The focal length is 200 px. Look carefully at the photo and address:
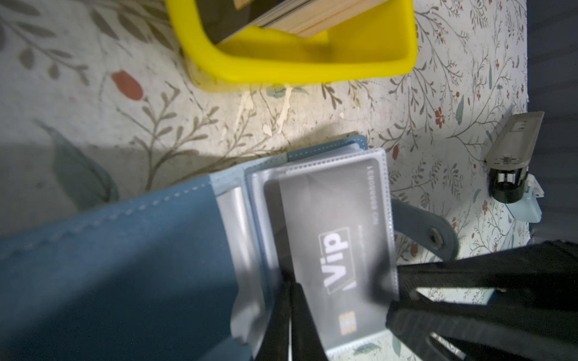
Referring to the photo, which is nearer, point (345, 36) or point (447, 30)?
point (345, 36)

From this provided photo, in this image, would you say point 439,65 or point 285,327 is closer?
point 285,327

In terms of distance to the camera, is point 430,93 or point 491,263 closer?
point 491,263

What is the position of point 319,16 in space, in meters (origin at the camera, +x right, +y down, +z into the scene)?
(0.014, -0.066, 0.087)

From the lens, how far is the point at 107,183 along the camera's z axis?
0.065 metres

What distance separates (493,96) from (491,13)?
97 millimetres

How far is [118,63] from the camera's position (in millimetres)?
65

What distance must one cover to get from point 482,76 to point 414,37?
0.831 ft

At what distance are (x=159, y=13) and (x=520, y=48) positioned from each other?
0.537 metres

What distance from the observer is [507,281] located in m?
0.084

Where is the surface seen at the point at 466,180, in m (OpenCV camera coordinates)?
(0.201, -0.001, 0.228)

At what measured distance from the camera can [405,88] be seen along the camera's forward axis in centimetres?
15.6

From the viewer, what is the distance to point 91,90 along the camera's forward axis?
0.062m

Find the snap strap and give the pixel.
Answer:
(418, 221)

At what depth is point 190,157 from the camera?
77mm

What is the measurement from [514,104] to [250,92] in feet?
1.521

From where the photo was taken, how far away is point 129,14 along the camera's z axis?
0.066 meters

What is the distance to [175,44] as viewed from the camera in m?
0.073
